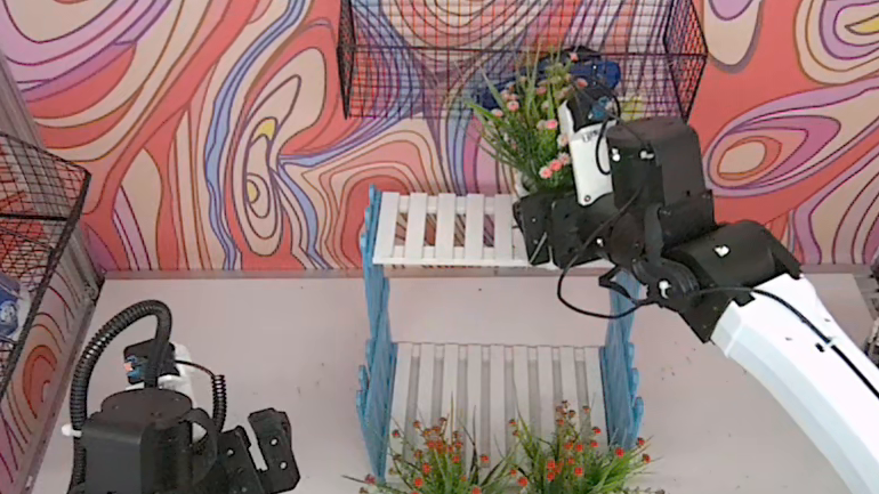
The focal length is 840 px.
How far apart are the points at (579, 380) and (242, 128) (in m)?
0.545
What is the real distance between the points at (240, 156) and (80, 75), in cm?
21.0
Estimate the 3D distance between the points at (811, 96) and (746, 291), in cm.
62.6
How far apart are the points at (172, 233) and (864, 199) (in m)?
0.985
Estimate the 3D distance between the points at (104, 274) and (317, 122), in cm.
42.5
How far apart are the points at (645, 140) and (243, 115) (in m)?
0.640
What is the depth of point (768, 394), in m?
0.576
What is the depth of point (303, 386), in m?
1.094
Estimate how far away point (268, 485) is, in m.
0.655
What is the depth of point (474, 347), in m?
1.119
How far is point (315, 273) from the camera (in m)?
1.260
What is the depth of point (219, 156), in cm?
111.3
